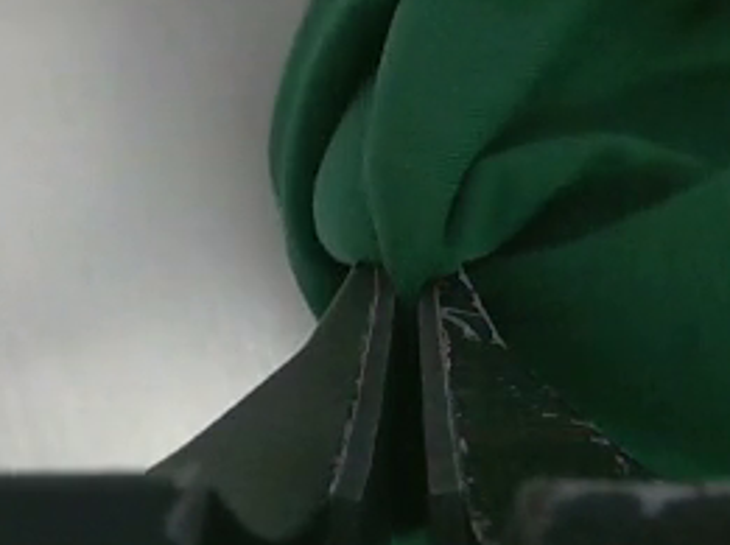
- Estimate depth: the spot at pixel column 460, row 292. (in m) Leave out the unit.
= 0.129
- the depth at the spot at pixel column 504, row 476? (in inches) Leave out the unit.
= 3.1
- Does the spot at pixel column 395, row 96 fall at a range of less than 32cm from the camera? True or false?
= true
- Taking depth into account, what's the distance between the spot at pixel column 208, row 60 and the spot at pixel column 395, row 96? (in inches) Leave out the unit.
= 4.8
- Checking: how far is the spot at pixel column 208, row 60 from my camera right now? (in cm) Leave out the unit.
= 26.4
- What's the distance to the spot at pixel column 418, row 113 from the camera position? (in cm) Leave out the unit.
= 15.3
